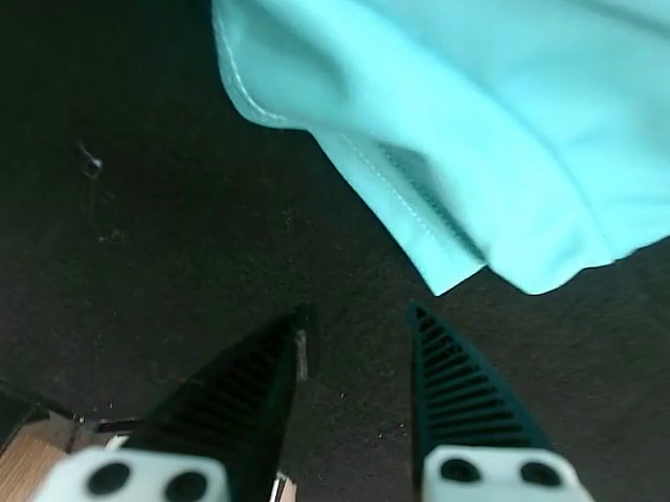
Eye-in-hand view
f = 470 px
Input: How much is the distance from point [321, 255] to the bunched turquoise shirt @ [461, 126] (metres)?
Output: 0.071
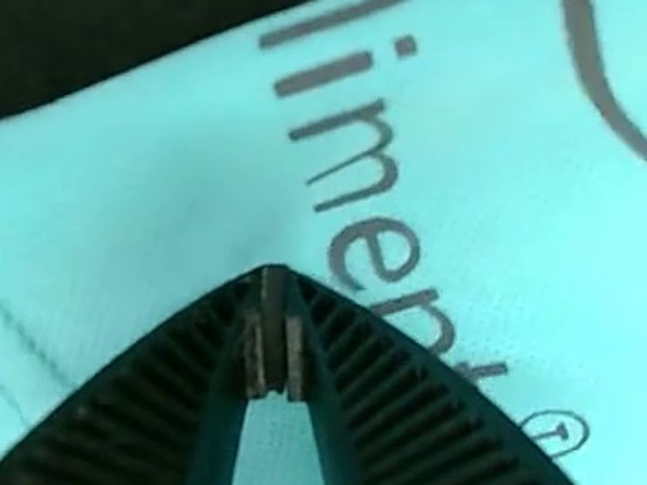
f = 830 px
Input: How much is the distance from point [514, 387] to point [443, 252] (metres)?
Output: 0.026
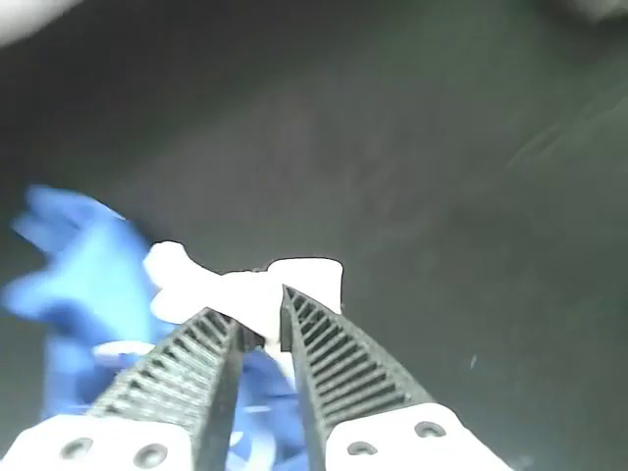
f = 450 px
Input: How much is the distance from point [169, 150] to point [109, 439] (metres)?
Output: 0.303
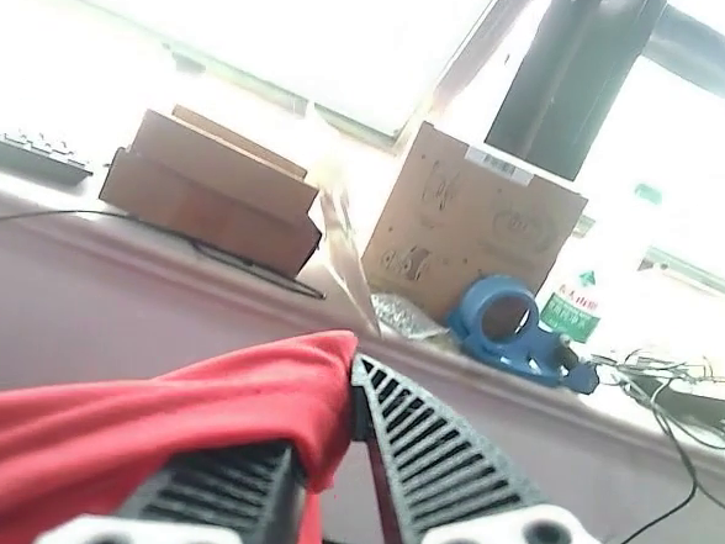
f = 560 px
Input: How much is the distance from point [513, 315] to point [677, 237] (metres)?
Output: 0.825
